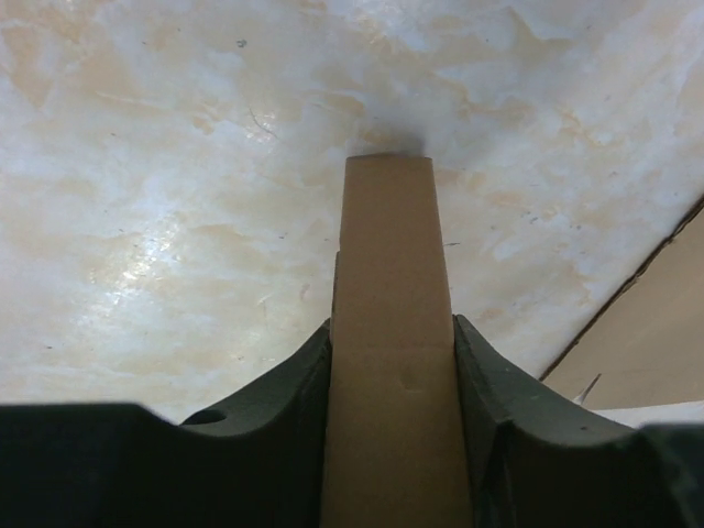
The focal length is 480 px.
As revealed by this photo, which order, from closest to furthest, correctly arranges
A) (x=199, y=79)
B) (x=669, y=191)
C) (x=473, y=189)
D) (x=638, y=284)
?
(x=199, y=79) < (x=473, y=189) < (x=669, y=191) < (x=638, y=284)

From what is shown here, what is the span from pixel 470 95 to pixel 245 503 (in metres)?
0.142

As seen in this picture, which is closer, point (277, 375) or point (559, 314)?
point (277, 375)

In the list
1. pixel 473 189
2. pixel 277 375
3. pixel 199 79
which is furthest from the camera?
pixel 473 189

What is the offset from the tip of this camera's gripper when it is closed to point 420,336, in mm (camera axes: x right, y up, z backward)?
(3, 1, 28)

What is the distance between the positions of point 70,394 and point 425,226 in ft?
0.690

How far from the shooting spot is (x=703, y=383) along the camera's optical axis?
1.376 ft

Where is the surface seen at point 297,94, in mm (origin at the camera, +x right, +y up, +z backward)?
(-17, 53, -150)

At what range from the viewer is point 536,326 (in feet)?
0.940

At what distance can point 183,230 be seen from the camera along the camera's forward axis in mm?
184

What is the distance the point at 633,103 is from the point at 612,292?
137 millimetres

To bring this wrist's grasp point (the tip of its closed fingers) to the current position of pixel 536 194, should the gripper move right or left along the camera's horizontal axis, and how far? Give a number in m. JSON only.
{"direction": "right", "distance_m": 0.066}

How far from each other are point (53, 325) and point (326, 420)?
0.158 m

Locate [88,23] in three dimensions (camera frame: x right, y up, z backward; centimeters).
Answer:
(-6.7, 6.1, -12.7)

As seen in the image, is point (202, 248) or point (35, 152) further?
point (202, 248)

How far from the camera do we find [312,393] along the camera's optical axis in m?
0.094

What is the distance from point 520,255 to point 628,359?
7.46 inches

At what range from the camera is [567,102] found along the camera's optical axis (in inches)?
6.56

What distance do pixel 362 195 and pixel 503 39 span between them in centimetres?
6.6

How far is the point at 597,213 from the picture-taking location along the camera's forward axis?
216mm

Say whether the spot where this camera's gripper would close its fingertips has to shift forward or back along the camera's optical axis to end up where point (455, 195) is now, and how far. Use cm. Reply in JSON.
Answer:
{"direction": "forward", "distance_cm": 4.4}

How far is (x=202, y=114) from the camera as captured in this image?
150 millimetres

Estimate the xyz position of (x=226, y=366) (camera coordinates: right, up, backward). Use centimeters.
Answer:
(-6.6, -5.5, -25.9)

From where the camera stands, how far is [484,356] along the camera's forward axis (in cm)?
10.7

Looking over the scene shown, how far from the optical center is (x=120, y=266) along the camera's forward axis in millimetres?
193

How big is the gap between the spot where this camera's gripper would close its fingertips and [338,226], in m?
0.061

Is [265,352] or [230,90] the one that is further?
[265,352]
